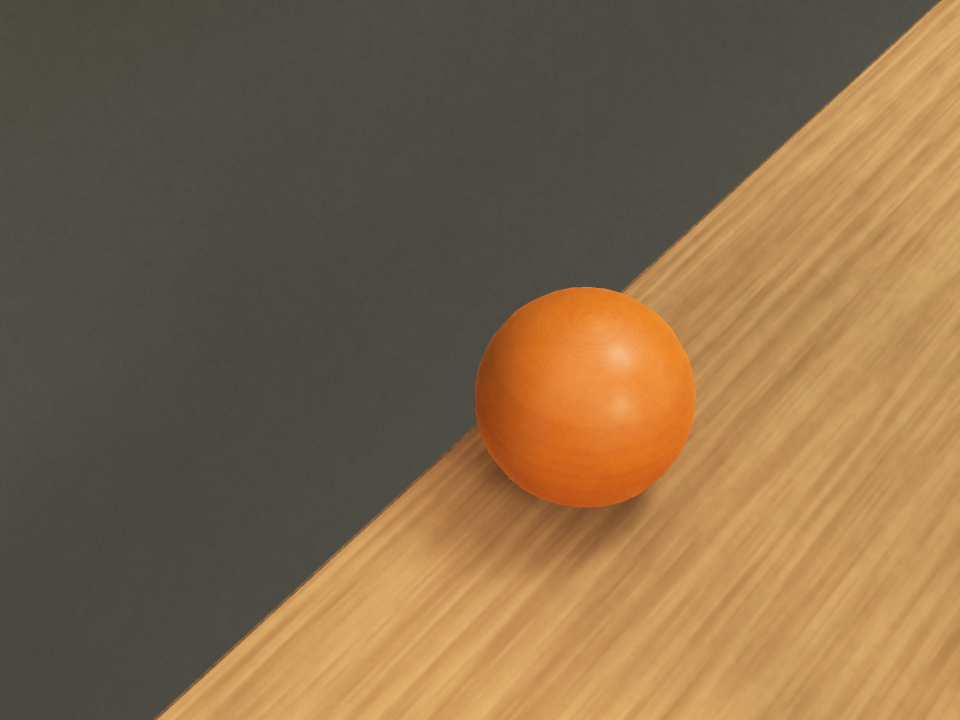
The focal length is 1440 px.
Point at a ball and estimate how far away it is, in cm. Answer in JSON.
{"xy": [585, 397], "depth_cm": 40.3}
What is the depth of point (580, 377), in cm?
40.4
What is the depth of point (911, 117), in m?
0.599
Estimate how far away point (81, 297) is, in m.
0.577
